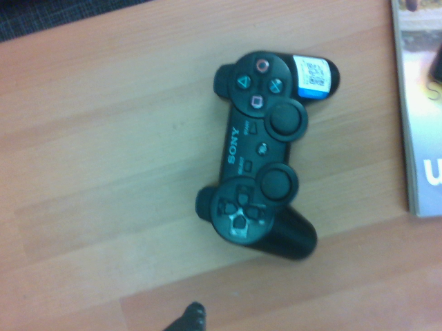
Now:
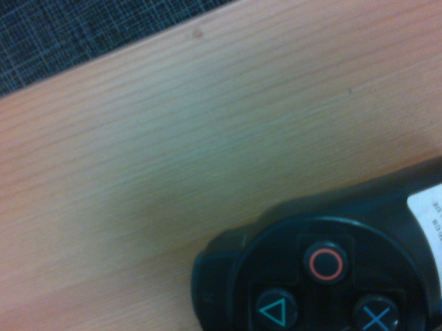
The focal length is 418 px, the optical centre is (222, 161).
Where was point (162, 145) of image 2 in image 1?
[177, 45]
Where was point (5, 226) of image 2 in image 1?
[110, 71]
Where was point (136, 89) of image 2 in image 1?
[169, 22]
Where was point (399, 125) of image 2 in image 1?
[271, 47]
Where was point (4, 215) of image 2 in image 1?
[110, 67]
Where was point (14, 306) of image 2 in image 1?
[108, 106]
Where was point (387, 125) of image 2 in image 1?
[266, 46]
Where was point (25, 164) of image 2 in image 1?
[122, 47]
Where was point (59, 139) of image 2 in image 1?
[136, 38]
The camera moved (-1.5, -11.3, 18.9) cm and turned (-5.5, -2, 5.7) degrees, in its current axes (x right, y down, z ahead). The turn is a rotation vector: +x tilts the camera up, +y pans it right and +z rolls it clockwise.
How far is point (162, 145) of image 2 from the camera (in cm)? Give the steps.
Match in image 1: (177, 45)
Lens distortion: small
Without the rotation = (177, 45) rotated by (5.5, 2, -5.7) degrees = (177, 6)
Shift in y = 6 − 145 = -139 px
Pixels from centre = 6 − 161 = -155 px
Depth = (focal length × move down − pixels from centre × move ahead) / shift = (418 × (-11.3) − (-155) × 18.9) / (-139) = (-4723.4 − (-2929.5)) / (-139) = -1793.9 / (-139) = 12.9 cm
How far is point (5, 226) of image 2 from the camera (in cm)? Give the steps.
Match in image 1: (110, 71)
Lens distortion: small
Without the rotation = (110, 71) rotated by (5.5, 2, -5.7) degrees = (112, 40)
Shift in y = 40 − 226 = -186 px
Pixels from centre = 40 − 161 = -121 px
Depth = (focal length × move down − pixels from centre × move ahead) / shift = (418 × (-11.3) − (-121) × 18.9) / (-186) = (-4723.4 − (-2286.9)) / (-186) = -2436.5 / (-186) = 13.1 cm
